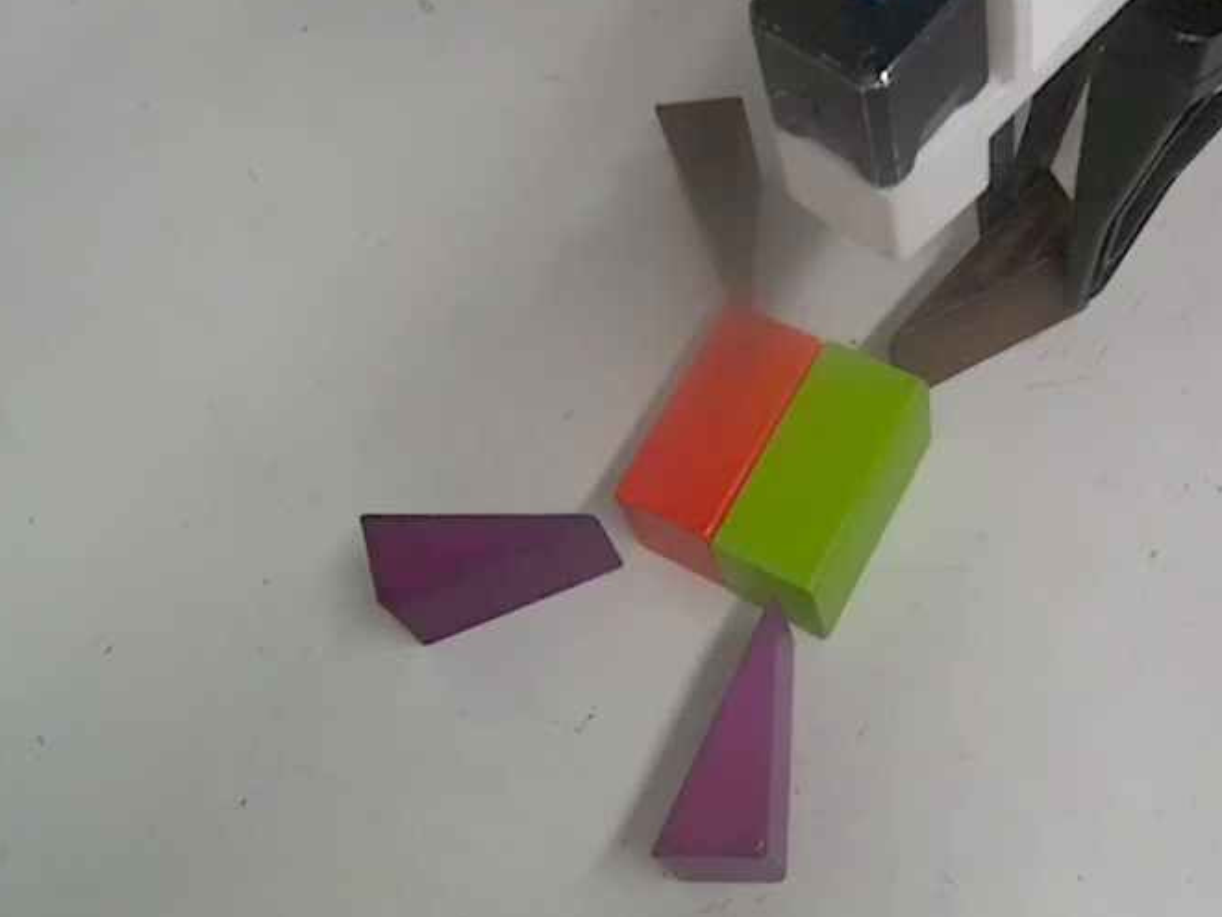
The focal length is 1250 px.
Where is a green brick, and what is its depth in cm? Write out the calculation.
Location: (841, 458)
Endpoints: (766, 598), (886, 364)
Size in pixels = √((886 − 766)² + (598 − 364)²) = 263 px
Real size ≈ 6.3 cm
Depth = focal length × real size ÷ size in pixels = 1250 × 6.3 ÷ 263 = 29.9 cm
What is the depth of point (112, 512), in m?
0.37
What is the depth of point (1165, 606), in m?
0.31
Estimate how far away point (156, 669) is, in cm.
34.8
